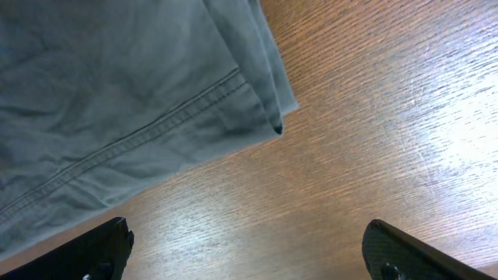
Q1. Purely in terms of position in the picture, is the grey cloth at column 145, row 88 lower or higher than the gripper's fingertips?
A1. higher

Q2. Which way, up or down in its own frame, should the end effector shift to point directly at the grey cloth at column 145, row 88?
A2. up

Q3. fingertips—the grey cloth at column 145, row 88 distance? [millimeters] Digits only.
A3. 113

